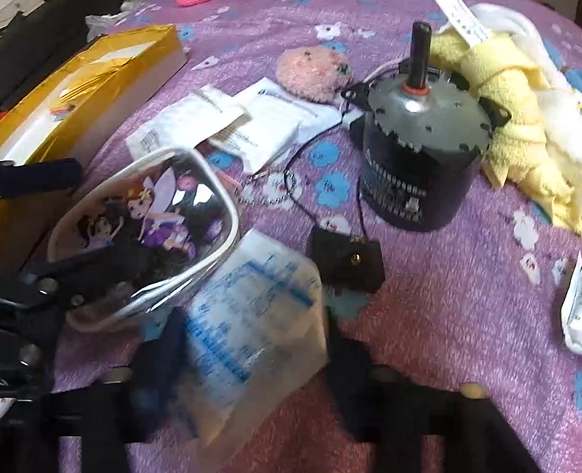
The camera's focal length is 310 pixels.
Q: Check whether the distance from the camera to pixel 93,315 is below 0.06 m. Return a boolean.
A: False
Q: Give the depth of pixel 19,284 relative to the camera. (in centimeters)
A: 7.1 cm
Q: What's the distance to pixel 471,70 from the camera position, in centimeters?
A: 11.5 cm
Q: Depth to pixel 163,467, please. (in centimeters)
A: 9.6 cm
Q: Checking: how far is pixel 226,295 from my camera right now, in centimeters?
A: 11.3 cm
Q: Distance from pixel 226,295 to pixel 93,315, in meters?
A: 0.069 m
